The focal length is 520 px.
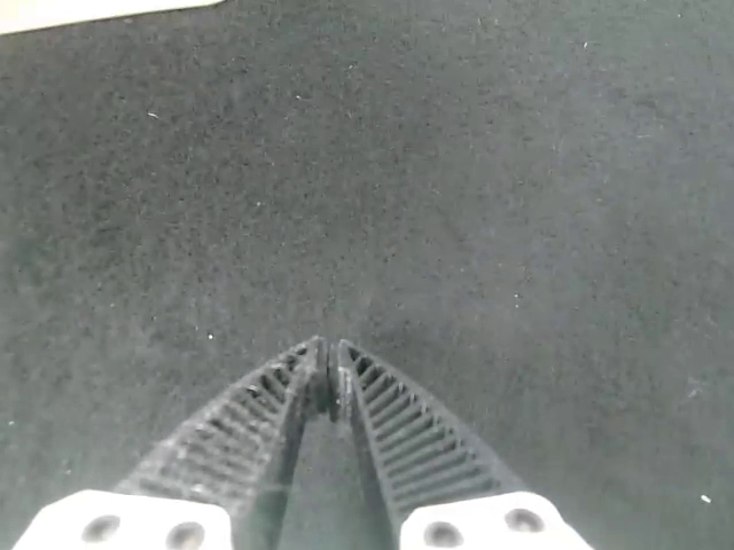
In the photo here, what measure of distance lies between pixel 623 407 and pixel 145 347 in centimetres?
15.2

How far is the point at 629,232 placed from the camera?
185mm

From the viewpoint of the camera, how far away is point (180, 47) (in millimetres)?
187

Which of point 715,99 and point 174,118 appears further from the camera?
point 715,99

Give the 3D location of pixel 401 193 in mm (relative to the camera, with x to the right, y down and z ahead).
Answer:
(15, -26, 181)

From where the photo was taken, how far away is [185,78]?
184 mm

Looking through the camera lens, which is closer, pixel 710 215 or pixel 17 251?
pixel 17 251

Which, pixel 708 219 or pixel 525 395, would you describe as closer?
pixel 525 395

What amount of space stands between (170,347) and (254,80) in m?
0.097

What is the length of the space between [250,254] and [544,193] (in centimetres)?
10.5

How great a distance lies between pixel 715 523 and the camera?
0.532 ft

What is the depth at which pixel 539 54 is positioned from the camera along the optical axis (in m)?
0.201

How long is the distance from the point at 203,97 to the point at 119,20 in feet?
0.140

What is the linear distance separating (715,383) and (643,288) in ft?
0.125

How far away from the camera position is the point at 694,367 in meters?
0.175

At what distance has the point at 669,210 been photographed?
18.9 centimetres

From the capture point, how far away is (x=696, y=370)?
0.175m

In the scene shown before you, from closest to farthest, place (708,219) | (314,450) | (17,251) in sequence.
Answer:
(314,450), (17,251), (708,219)

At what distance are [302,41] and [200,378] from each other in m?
0.125

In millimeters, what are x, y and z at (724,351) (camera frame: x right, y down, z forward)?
(124, 29, 177)

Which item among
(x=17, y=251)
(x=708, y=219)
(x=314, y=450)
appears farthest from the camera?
(x=708, y=219)

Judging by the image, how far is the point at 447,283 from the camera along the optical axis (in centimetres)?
17.4

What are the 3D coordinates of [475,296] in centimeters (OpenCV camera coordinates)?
(3.9, 1.0, 17.4)
